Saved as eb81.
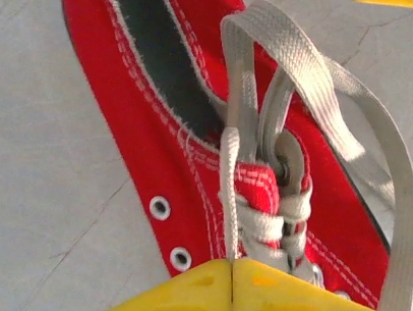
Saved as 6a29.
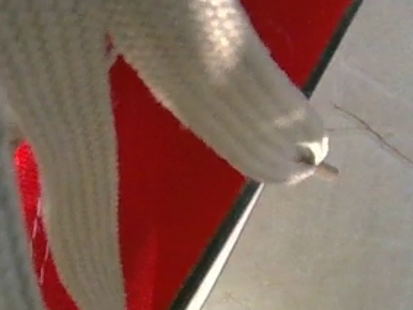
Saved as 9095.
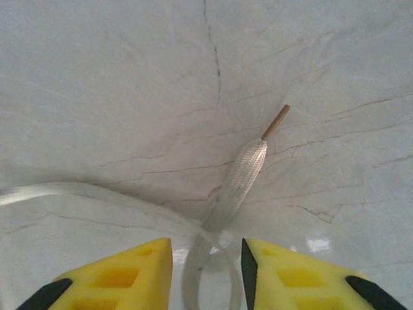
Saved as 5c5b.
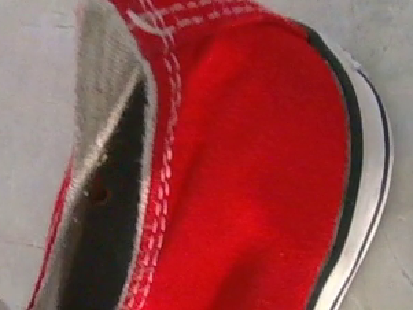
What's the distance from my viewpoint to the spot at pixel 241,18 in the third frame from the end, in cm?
Around 6.6 centimeters.

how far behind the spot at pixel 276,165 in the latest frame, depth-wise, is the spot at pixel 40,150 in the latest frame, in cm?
9.2 centimeters behind.

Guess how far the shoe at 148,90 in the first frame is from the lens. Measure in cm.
Looks like 11.5 centimeters.

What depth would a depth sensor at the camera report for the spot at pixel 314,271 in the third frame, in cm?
Roughly 6.8 centimeters from the viewpoint.

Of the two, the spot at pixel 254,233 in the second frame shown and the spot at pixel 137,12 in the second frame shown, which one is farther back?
That would be the spot at pixel 254,233 in the second frame shown.

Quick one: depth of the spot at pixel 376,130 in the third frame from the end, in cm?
About 10.8 centimeters from the camera.

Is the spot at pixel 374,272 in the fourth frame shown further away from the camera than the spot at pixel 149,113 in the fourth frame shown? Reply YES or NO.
YES.

